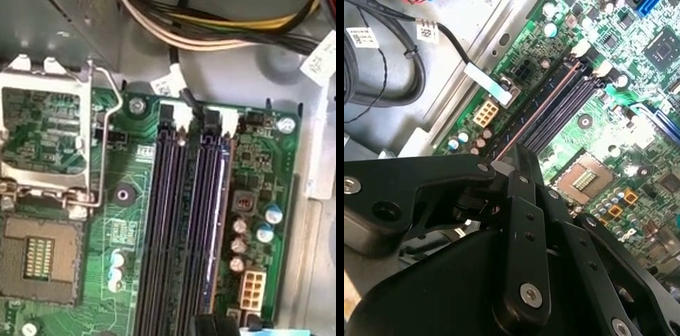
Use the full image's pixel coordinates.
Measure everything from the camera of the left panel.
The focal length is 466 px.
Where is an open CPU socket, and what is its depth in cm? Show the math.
Location: (41, 250)
Opposite edges: (35, 299), (43, 220)
Span in the image = sqrt((43 - 35)**2 + (299 - 220)**2) = 79 px
Actual span ~ 4.0 cm
Depth = focal length * actual span / span in the image = 466 * 4.0 / 79 = 23.6 cm
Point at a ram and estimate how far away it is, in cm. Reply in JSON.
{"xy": [213, 250], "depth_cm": 19.8}
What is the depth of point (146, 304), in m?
0.224
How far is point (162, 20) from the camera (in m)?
0.213
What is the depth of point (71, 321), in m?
0.230
